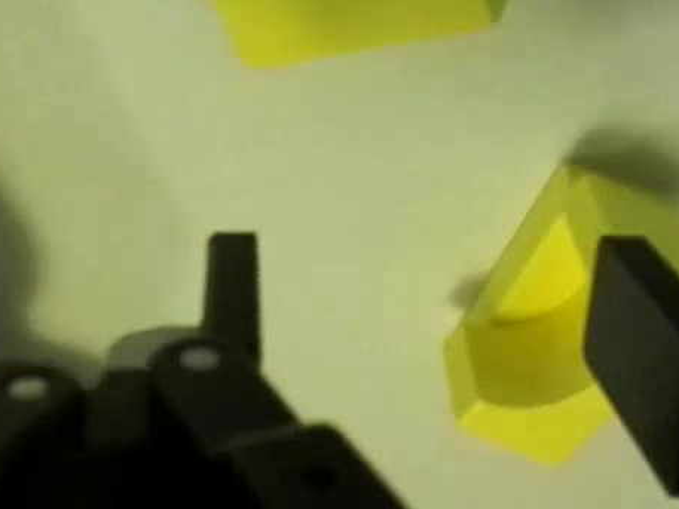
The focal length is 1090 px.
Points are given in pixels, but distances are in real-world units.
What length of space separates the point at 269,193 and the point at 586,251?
0.08 metres

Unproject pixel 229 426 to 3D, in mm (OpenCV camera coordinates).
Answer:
(-11, 17, 111)

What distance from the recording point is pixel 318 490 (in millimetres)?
96

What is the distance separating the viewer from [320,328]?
11.88 inches

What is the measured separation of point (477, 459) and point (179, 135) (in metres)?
0.14

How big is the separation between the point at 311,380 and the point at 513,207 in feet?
0.26

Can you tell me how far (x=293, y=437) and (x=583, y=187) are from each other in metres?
0.17

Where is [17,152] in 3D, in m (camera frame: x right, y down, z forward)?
(-0.080, -0.025, 0.263)

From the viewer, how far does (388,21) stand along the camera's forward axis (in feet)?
0.74

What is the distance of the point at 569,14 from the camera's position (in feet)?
0.81

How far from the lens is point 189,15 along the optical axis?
243mm

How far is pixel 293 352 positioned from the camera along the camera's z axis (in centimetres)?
30.7

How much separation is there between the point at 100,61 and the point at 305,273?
8.0cm

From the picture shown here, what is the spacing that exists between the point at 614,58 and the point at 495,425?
8.9cm

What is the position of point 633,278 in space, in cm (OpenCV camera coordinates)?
(4.1, 0.3, 16.1)

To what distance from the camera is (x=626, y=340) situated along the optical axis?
16.7 centimetres

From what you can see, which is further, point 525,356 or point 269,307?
point 269,307

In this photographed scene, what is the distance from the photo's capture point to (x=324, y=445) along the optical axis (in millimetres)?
102

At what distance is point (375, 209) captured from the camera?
10.94 inches
